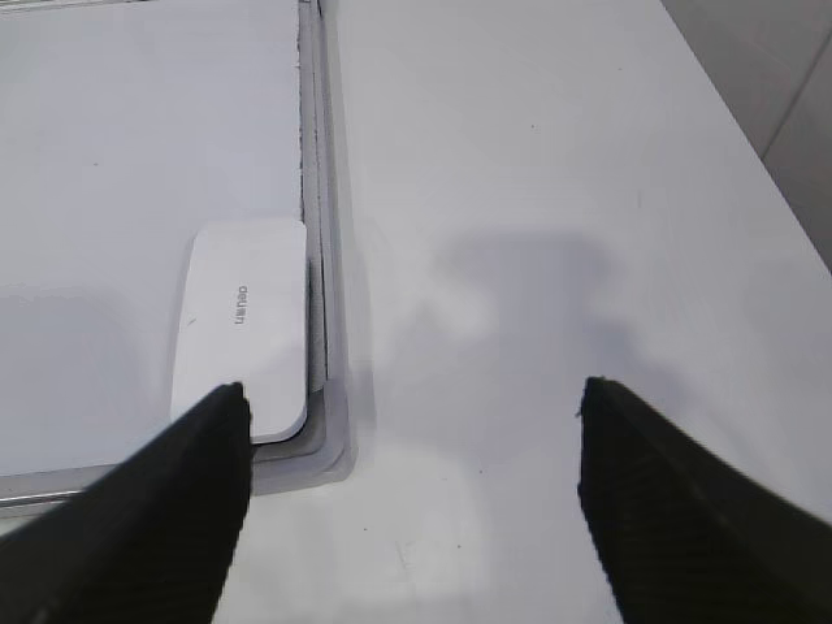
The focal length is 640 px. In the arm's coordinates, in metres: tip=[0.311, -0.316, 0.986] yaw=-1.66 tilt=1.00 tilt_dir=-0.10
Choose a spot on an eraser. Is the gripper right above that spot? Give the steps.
Eraser: at (245, 328)
Going straight down, the gripper lands at: (398, 580)
Error right in the picture ≈ -0.071 m
Error up in the picture ≈ 0.101 m
Picture right, in the arm's axes = (cos(yaw), sin(yaw)) = (cos(-1.66), sin(-1.66)) = (-0.089, -0.996)
Picture up, in the arm's axes = (-sin(yaw), cos(yaw)) = (0.996, -0.089)
Move = error right × picture right + error up × picture up = -0.071 × (-0.089, -0.996) + 0.101 × (0.996, -0.089) = (0.107, 0.062) m
Goal = tip + move = (0.311, -0.316) + (0.107, 0.062) = (0.418, -0.254) m
Distance to move = √(0.107² + 0.062²) = 0.124 m
Lined up (within 0.02 m)? 0.124 ≥ 0.02, so no
